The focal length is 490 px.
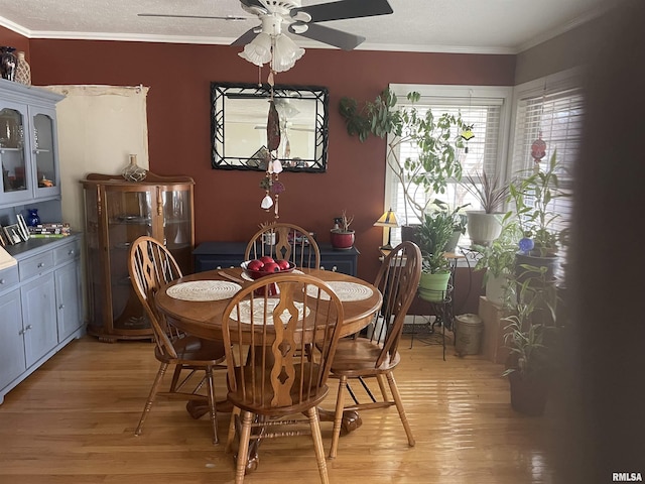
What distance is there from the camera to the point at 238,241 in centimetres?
371

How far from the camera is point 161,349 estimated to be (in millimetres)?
2299

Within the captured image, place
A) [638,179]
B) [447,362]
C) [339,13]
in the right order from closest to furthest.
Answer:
[638,179] → [339,13] → [447,362]

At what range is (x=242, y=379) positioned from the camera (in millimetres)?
1805

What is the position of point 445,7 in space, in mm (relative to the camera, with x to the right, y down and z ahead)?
(675, -1282, 2654)

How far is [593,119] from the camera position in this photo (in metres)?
0.26

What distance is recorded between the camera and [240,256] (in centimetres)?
333

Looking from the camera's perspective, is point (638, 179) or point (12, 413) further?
point (12, 413)

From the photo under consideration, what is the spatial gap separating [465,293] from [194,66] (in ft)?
8.39

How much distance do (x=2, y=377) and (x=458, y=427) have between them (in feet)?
7.80

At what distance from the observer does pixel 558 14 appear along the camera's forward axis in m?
0.29

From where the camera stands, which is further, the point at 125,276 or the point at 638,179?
the point at 125,276

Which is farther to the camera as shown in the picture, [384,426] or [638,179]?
[384,426]

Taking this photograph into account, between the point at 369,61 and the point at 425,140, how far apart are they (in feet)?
2.36

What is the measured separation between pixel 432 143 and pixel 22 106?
269 cm

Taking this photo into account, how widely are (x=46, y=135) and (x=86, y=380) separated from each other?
5.46 ft

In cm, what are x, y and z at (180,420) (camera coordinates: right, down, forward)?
(-72, 90, 245)

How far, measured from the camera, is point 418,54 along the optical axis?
11.7 feet

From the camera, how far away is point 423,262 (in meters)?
3.37

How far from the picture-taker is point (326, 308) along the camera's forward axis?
2088mm

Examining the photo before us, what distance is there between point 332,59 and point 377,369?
2344mm

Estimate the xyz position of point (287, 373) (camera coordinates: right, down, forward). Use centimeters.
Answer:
(-13, 48, 177)

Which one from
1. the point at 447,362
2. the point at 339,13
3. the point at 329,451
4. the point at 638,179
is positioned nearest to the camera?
the point at 638,179
